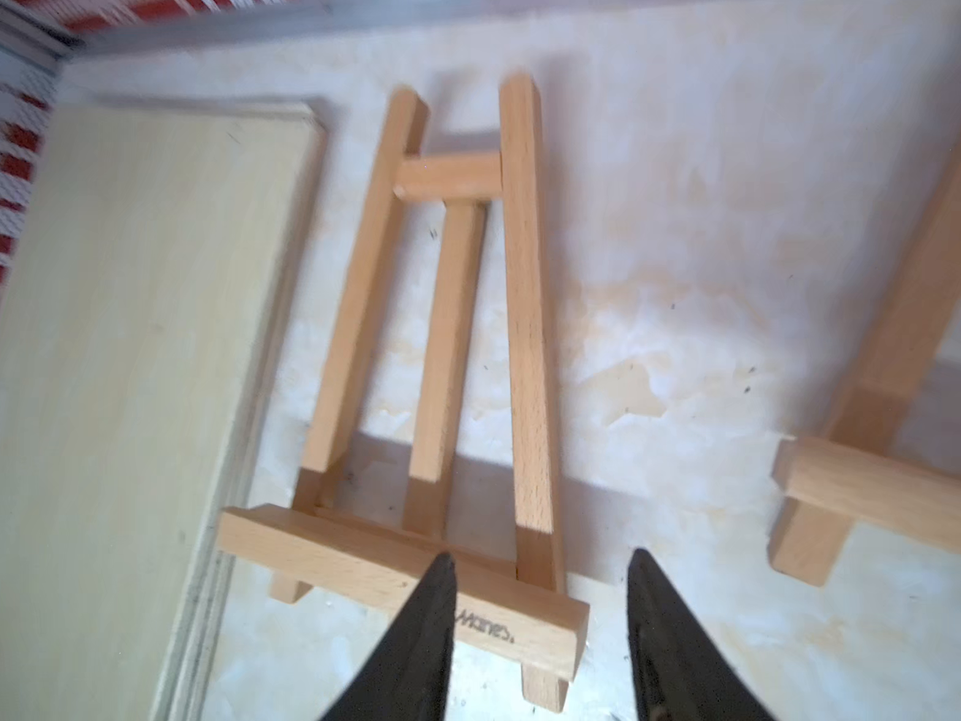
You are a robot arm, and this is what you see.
Prompt: Looking at the image, how far left or right of the fingertips is the easel at [450, 367]?
a) left 1.8 inches b) right 1.8 inches
Response: a

